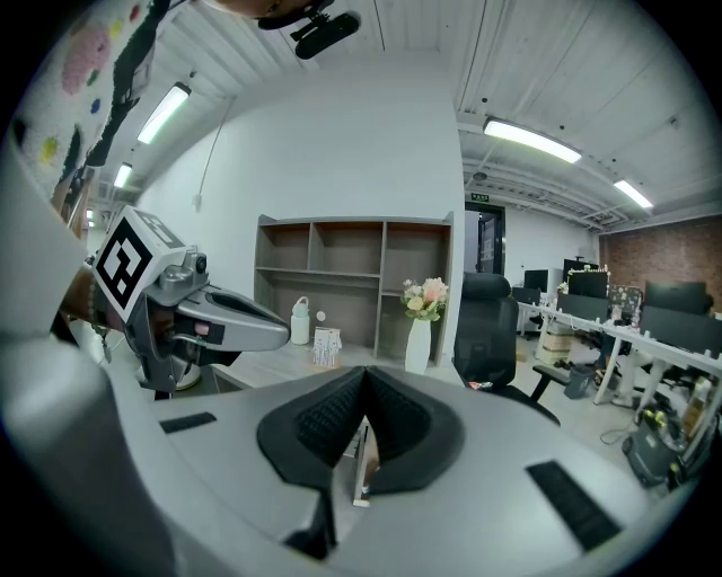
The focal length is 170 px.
front-most of point (x=507, y=192), point (x=301, y=321): point (x=301, y=321)
point-to-point distance point (x=496, y=301)–point (x=301, y=321): 1.155 m
depth of point (x=496, y=301): 0.933 m
